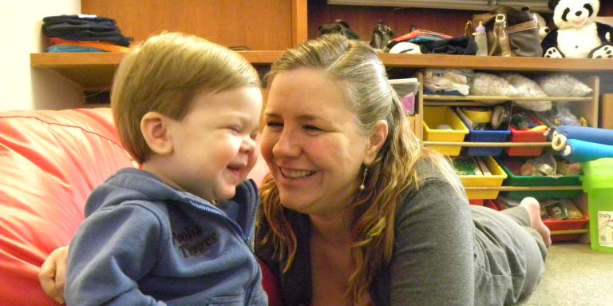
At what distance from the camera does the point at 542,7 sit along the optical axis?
8.67 feet

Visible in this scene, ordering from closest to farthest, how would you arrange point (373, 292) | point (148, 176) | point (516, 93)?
1. point (148, 176)
2. point (373, 292)
3. point (516, 93)

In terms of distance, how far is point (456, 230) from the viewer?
3.00 ft

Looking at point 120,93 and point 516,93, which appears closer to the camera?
point 120,93

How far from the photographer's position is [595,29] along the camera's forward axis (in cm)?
221

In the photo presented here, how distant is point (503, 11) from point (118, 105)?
2005 millimetres

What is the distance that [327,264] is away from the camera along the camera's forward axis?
1150 mm

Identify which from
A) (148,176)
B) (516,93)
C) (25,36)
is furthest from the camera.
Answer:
(516,93)

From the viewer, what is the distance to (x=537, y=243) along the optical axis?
1.59 metres

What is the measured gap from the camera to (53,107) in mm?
1819

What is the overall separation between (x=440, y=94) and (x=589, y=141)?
25.4 inches

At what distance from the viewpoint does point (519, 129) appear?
2129 mm

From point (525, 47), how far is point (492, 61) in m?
0.25

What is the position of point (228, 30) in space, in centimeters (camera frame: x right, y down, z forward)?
(-39, -61, 234)

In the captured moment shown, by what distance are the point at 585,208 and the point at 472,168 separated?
21.7 inches

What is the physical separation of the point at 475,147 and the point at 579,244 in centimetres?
66

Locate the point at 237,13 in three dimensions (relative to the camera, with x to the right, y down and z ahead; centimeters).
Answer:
(-34, -69, 233)

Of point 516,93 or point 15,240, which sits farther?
point 516,93

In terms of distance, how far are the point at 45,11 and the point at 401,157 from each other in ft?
4.71

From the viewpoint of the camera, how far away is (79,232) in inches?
24.1

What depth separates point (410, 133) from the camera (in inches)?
42.1

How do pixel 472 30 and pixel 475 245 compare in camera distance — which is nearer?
pixel 475 245

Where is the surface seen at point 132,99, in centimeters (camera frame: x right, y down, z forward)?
(-26, -8, 70)
